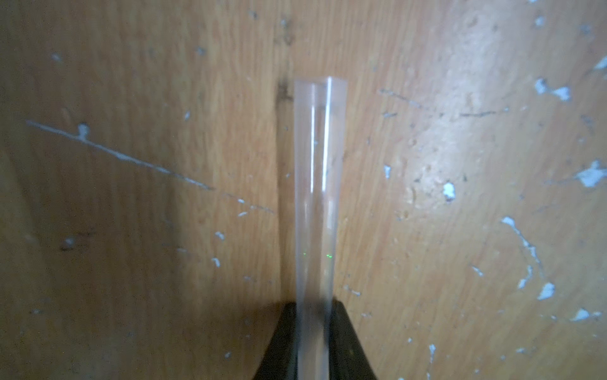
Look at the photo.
What's the distance from my viewpoint to the spot at pixel (194, 196)?
Close to 76 millimetres.
How much distance separates the camera from the wooden table at (131, 98)?
The depth is 66 millimetres.
What distance is there between the spot at pixel (66, 336) and the wooden table at (131, 98)?
My estimate is 103 millimetres.
Going by depth from the camera, is the spot at pixel (266, 305) the nearer one relative to the spot at pixel (412, 20)? Write 1 for yes and 0 for no.
0
What's the depth to the spot at pixel (342, 146)?
About 72 millimetres.
What's the z-distance of the spot at pixel (154, 148) from the camera?
70 millimetres or so.
What distance is the spot at pixel (123, 194) from the camera at?
I'd estimate 75 millimetres.
Give the depth of the spot at pixel (66, 336) relative to the camera.
About 92 millimetres from the camera.
